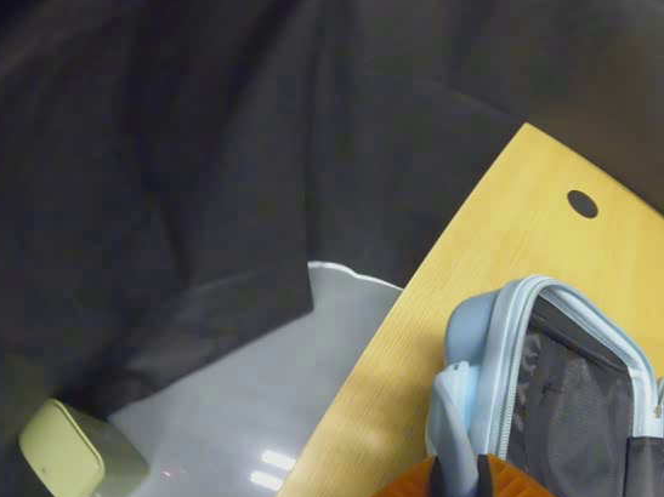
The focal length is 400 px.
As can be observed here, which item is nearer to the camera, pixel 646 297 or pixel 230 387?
pixel 646 297

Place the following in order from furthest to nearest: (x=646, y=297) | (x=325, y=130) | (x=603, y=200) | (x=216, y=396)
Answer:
1. (x=216, y=396)
2. (x=325, y=130)
3. (x=603, y=200)
4. (x=646, y=297)

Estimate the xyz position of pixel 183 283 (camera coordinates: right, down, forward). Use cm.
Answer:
(-30.0, 6.3, 73.6)

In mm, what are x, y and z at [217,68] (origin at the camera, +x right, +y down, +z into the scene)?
(-177, -273, 461)

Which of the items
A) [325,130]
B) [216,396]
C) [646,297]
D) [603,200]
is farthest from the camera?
[216,396]

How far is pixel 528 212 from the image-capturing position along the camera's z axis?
0.44 metres

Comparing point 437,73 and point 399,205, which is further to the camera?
point 399,205

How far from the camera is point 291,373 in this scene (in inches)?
37.34

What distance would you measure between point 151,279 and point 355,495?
0.57m

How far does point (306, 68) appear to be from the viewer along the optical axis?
1.848 feet

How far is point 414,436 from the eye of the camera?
10.11 inches

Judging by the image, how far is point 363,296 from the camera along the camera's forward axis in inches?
43.74

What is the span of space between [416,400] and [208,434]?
30.24 inches

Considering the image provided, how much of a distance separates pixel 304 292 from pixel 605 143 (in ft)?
2.58

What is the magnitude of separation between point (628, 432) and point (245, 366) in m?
0.89

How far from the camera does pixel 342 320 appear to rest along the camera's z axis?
105.7cm

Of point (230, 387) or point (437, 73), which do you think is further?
point (230, 387)

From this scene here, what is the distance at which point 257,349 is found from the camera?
97.9 cm

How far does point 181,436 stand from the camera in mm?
817

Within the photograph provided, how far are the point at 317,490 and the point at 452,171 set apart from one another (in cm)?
65.8

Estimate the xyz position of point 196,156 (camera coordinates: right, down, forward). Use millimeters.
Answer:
(-216, -159, 557)

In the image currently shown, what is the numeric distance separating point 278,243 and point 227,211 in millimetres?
182

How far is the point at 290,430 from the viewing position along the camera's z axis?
85.7 centimetres
